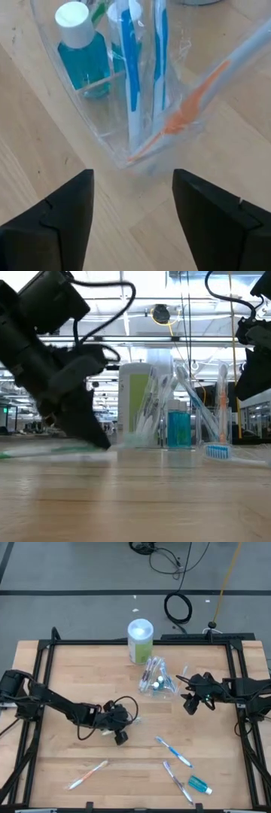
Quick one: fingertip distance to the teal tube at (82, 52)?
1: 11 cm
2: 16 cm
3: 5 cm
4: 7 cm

1

